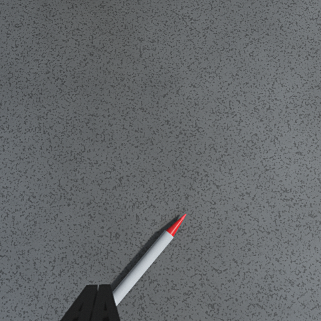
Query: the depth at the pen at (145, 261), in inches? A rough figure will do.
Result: 9 inches
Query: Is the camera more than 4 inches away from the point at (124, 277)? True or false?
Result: True
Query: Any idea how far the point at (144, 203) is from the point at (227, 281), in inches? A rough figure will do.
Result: 3 inches
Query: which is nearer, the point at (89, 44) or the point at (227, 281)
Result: The point at (227, 281)
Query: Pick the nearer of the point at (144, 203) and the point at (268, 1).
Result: The point at (144, 203)
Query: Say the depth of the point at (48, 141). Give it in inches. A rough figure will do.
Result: 10 inches
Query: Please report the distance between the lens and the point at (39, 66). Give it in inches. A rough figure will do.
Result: 11 inches
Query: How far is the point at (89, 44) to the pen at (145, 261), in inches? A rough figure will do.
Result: 8 inches
